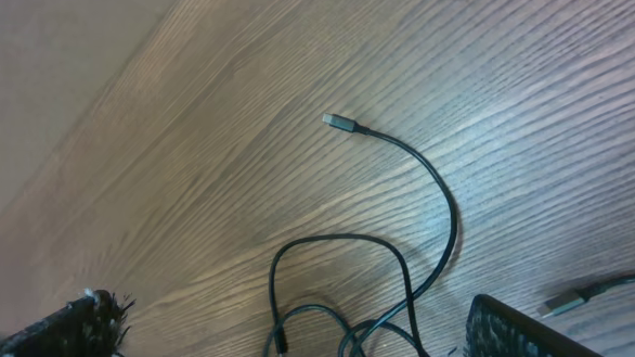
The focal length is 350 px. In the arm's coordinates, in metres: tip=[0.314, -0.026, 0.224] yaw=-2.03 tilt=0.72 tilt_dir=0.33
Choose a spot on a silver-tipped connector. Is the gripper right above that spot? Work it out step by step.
Silver-tipped connector: pixel (336, 120)
Where the gripper would land: (446, 237)
Error right in the image ≈ -0.100 m
Error up in the image ≈ 0.108 m
Image right, in the arm's axes = (cos(yaw), sin(yaw)) = (cos(-2.03), sin(-2.03)) = (-0.443, -0.896)
Image up, in the arm's axes = (-sin(yaw), cos(yaw)) = (0.896, -0.443)
Move = error right * image right + error up * image up = -0.100 * (-0.443, -0.896) + 0.108 * (0.896, -0.443) = (0.141, 0.042) m
Target = tip + move = (0.314, -0.026) + (0.141, 0.042) = (0.455, 0.016) m
Length of the move = sqrt(0.141^2 + 0.042^2) = 0.147 m
Lined up (within 0.02 m)? 0.147 >= 0.02, so no
